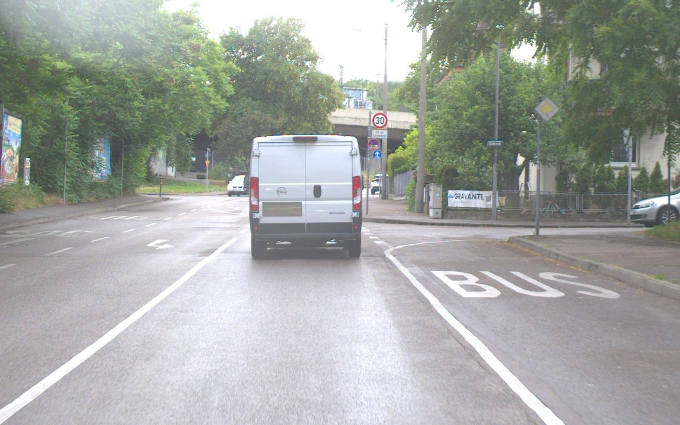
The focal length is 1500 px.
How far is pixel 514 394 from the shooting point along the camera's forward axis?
1066cm

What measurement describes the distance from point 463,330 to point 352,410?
16.7 ft

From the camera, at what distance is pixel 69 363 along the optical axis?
12.3m

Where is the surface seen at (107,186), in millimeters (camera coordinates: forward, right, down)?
(69568, -10760, -1209)

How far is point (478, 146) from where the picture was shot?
4994cm

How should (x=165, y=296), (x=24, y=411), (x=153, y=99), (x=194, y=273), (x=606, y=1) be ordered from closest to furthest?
(x=24, y=411), (x=165, y=296), (x=194, y=273), (x=606, y=1), (x=153, y=99)

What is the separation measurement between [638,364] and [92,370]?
4.47m

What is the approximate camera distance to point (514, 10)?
3276cm

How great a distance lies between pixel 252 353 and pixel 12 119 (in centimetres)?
3461

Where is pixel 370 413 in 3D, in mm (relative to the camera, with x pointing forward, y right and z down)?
(9839, 197, 1306)

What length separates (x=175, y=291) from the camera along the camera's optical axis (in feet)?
63.7

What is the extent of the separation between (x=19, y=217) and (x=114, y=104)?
908 inches

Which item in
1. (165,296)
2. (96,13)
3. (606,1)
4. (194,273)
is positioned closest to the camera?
(165,296)

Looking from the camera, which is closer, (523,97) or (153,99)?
(523,97)

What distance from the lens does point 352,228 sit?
1031 inches

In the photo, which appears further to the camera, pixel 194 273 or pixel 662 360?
pixel 194 273

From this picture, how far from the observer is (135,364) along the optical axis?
1198cm

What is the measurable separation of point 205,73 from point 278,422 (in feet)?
223

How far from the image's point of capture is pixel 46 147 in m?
59.3

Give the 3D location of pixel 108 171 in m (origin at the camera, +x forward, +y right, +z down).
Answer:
(69.00, -10.63, -1.86)

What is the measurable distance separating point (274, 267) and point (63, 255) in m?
5.92

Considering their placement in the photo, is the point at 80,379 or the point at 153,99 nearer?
the point at 80,379

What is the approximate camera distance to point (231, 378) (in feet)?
37.0
